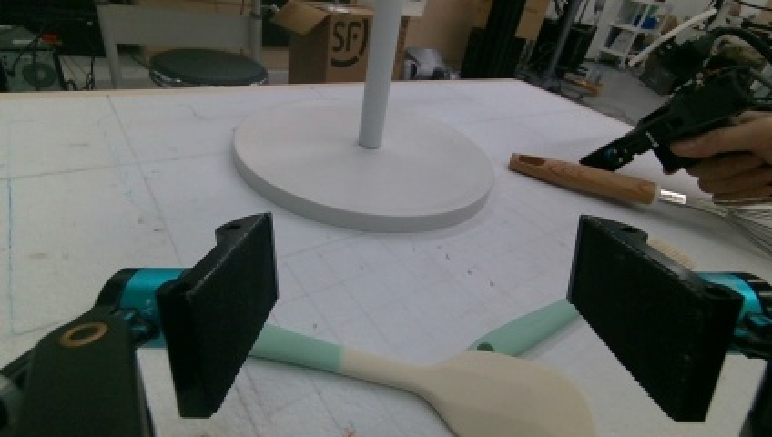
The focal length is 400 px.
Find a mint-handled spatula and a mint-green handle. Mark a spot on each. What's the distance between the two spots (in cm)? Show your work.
Mint-handled spatula: at (497, 396), depth ≈ 16.0 cm
Mint-green handle: at (528, 330), depth ≈ 19.3 cm
Offset across the image ≈ 3.0 cm
Depth offset = 19.3 − 16.0 = 3.3 cm
Straight-line distance = √(offset across the image² + depth offset²) = √(3.0² + 3.3²) = 4.5 cm
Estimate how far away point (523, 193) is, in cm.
32.6
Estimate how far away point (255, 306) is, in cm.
9.1
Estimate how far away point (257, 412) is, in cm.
14.4
